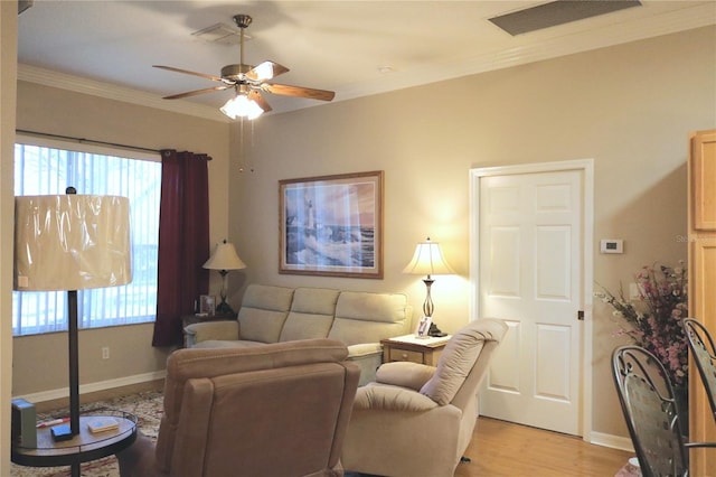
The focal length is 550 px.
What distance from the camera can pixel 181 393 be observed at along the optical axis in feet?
6.42

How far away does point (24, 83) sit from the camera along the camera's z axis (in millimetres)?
4809

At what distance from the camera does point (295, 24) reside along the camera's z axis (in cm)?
381

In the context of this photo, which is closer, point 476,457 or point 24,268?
point 24,268

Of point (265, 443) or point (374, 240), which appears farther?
point (374, 240)

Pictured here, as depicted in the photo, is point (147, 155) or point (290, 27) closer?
point (290, 27)

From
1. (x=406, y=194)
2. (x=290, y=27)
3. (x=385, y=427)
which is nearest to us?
(x=385, y=427)

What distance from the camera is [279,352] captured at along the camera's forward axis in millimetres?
2211

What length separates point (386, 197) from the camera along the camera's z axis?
510cm

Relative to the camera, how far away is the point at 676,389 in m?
3.34

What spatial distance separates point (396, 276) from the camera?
5.03m

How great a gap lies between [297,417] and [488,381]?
8.65 ft

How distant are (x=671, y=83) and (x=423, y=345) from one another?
2.48m

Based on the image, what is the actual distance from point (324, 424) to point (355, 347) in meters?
2.03

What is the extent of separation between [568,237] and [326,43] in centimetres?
235

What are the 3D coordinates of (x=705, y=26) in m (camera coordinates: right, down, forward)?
(2.24, -1.37, 3.52)

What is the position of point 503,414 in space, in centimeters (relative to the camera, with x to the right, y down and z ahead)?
(117, 142, 439)

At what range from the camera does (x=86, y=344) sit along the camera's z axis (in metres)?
5.25

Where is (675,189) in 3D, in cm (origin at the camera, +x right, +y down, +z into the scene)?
(209, -32, 360)

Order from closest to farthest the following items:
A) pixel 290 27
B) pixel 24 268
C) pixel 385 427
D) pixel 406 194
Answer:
1. pixel 24 268
2. pixel 385 427
3. pixel 290 27
4. pixel 406 194

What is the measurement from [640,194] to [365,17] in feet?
7.31

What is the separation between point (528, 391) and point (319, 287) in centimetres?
230

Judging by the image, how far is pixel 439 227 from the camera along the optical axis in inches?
187
